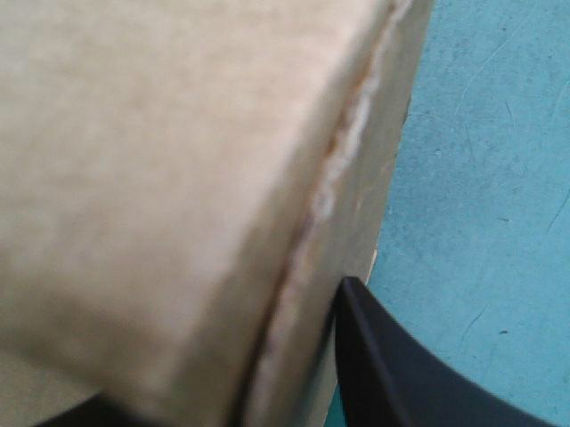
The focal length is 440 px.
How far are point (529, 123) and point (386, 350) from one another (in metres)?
0.21

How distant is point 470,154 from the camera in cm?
24.5

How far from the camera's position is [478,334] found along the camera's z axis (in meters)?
0.21

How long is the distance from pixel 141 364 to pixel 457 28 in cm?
27.5

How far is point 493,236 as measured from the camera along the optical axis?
22.7cm

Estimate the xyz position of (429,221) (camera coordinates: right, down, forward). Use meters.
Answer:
(0.077, 0.015, 0.235)

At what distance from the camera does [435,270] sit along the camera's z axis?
0.739 ft

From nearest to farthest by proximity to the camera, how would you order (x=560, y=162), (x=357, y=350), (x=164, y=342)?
(x=164, y=342) → (x=357, y=350) → (x=560, y=162)

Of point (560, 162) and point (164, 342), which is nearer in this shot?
point (164, 342)

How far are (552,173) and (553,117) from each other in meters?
0.03

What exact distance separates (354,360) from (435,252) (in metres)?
0.15

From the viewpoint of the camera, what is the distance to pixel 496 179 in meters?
0.24

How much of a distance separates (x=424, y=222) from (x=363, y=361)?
16.2 cm

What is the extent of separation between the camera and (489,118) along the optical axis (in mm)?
251

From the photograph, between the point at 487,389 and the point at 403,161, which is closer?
the point at 487,389

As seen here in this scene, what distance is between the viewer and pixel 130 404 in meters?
0.07

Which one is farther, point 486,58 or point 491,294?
point 486,58

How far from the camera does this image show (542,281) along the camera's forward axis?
21.7 cm

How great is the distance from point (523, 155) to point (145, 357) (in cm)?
23.3

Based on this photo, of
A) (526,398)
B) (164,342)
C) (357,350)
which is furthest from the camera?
(526,398)

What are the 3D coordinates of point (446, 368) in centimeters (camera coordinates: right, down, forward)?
(2.8, 3.0, 7.7)

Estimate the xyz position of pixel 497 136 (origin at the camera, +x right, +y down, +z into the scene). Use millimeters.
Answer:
(118, -31, 246)

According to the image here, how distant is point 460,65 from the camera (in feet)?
0.87
